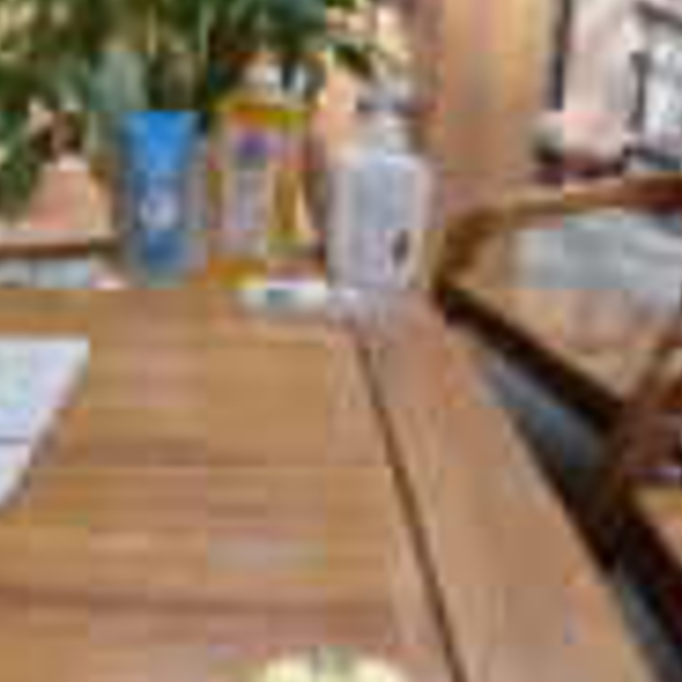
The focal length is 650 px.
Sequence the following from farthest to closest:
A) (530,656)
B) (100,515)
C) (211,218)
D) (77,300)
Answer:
(211,218) > (77,300) > (100,515) > (530,656)

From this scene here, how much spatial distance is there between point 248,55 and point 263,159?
1.514 ft

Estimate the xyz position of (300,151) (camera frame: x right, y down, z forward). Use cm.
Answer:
(-3.5, -17.3, 57.0)

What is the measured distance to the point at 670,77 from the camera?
265.09 inches

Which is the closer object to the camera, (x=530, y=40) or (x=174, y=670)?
(x=174, y=670)

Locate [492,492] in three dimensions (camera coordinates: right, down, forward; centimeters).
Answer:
(7.9, 7.6, 32.3)

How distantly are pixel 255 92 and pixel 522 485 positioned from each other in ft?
1.348

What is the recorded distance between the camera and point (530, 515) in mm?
309

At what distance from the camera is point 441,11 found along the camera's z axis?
4.902 ft

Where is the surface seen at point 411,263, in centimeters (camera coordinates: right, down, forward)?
(6.7, -7.6, 61.5)

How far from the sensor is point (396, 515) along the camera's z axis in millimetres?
298

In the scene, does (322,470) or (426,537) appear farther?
(322,470)

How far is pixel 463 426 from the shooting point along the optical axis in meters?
0.388

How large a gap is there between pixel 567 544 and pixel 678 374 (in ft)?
1.353

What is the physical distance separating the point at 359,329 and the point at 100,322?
0.675 feet

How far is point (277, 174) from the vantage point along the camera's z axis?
566 mm

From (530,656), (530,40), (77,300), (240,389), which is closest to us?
(530,656)

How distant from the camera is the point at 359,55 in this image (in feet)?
2.569

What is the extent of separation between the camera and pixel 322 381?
1.398 ft

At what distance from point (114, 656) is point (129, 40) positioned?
93.1 centimetres

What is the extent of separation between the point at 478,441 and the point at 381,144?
322 millimetres

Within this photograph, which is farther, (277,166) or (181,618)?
(277,166)

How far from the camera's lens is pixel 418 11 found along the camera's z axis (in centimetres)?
164.3
